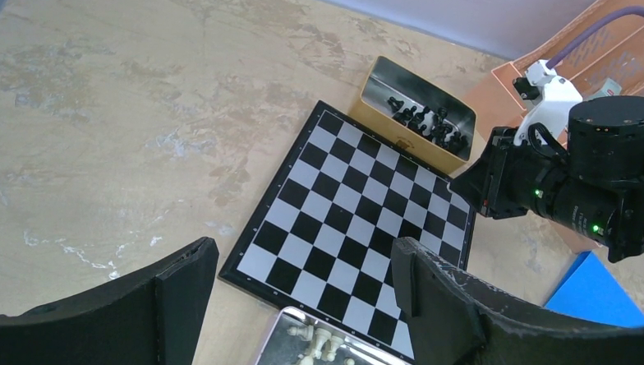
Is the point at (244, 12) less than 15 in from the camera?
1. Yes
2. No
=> 2. No
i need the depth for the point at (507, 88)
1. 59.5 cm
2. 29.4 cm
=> 1. 59.5 cm
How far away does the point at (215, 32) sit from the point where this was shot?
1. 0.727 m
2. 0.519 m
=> 2. 0.519 m
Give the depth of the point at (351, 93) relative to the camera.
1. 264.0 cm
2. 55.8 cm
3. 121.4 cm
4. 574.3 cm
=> 2. 55.8 cm
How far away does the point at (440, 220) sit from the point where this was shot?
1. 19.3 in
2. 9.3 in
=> 1. 19.3 in
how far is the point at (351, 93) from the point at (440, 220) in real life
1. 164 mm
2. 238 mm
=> 2. 238 mm
